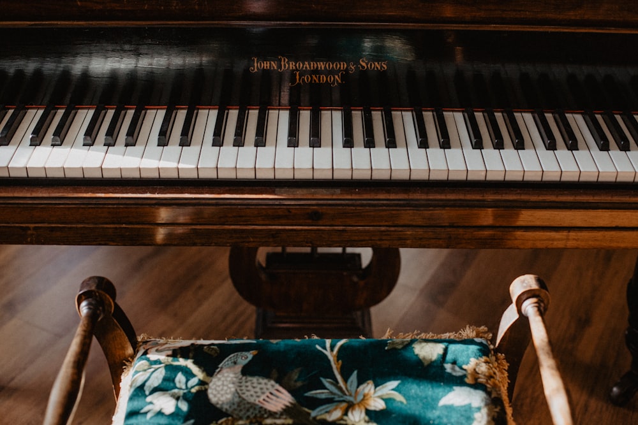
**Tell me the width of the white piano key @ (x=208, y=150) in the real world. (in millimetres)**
21

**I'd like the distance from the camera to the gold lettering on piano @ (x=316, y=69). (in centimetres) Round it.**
110

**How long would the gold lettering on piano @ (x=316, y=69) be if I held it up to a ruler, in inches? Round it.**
7

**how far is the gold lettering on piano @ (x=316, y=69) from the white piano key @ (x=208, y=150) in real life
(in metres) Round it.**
0.17

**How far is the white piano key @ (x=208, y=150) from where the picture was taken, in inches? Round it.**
42

